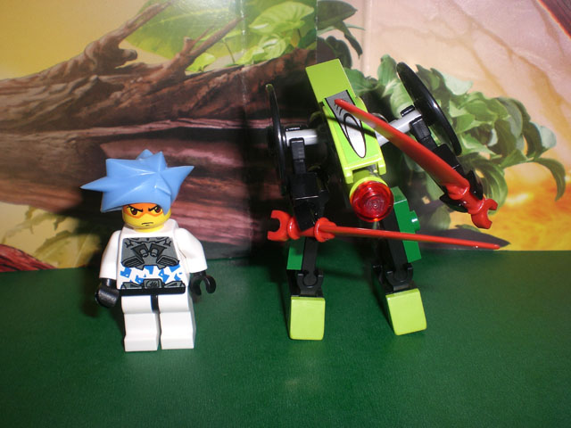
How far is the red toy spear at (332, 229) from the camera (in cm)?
13.4
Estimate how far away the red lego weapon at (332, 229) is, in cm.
13.4
